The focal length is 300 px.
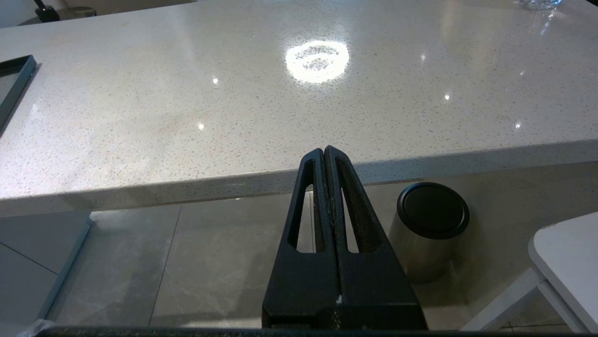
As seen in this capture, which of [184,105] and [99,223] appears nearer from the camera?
[184,105]

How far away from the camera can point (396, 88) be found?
419mm

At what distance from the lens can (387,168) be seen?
341mm

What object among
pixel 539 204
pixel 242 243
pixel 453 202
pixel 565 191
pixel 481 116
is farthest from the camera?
pixel 242 243

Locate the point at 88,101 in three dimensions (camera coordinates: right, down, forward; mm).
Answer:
(-354, -113, 491)

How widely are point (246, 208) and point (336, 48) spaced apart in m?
0.932

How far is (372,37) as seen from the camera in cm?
52.4

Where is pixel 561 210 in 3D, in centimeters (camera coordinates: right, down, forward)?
(51.6, 8.0, 58.6)

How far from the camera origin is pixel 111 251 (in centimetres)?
124.1

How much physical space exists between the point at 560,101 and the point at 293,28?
0.445m

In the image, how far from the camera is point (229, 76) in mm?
492

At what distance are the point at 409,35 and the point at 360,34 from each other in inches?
3.33

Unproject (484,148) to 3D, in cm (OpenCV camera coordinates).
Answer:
(20.4, -2.4, 33.0)

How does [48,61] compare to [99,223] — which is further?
[99,223]

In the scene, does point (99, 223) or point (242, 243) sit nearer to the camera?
point (242, 243)

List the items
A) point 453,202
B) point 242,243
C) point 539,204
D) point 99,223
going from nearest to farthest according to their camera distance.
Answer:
point 539,204 → point 453,202 → point 242,243 → point 99,223

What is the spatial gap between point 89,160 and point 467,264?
1.054m

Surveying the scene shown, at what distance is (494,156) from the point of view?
13.20 inches

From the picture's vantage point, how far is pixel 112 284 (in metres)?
1.143

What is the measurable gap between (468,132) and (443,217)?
1.939ft

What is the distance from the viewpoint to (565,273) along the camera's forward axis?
0.318m

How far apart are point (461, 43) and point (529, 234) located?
0.477 m

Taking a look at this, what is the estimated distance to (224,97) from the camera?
1.490ft
